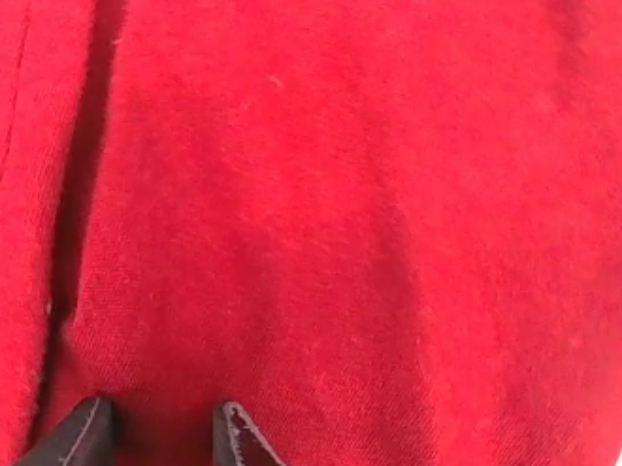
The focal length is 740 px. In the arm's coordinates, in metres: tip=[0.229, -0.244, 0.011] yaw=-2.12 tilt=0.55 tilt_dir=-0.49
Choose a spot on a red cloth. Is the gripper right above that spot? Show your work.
Red cloth: pixel (392, 119)
Spot straight below the gripper: (162, 418)
Error right in the image: about 0.043 m
Error up in the image: about 0.058 m
Image right, in the arm's axes = (cos(yaw), sin(yaw)) = (cos(-2.12), sin(-2.12)) = (-0.522, -0.853)
Image up, in the arm's axes = (-sin(yaw), cos(yaw)) = (0.853, -0.522)
Move = error right * image right + error up * image up = 0.043 * (-0.522, -0.853) + 0.058 * (0.853, -0.522) = (0.027, -0.067) m
Target = tip + move = (0.229, -0.244) + (0.027, -0.067) = (0.256, -0.311) m
Length of the move = sqrt(0.027^2 + (-0.067)^2) = 0.072 m
Lined up (within 0.02 m)? 0.072 >= 0.02, so no
